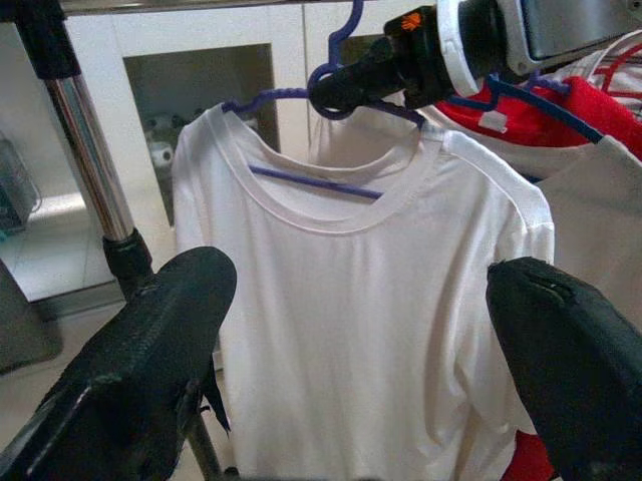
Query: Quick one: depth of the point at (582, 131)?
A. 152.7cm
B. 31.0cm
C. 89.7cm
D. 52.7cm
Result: B
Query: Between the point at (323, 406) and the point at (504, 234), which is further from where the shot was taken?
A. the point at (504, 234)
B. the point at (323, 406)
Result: B
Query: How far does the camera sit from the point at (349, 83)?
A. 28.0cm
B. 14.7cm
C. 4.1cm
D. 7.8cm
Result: A
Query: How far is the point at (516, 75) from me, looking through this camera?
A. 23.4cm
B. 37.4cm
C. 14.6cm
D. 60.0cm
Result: A
